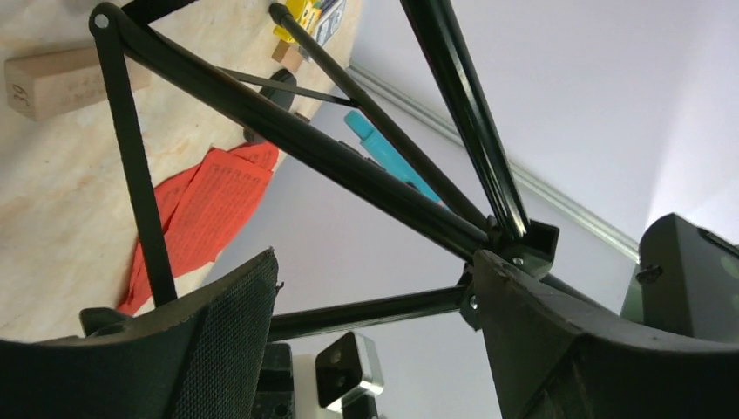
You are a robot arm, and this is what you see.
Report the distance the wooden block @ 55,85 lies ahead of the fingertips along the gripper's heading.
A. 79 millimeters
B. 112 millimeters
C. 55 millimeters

A.

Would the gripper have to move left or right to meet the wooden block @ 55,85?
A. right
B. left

B.

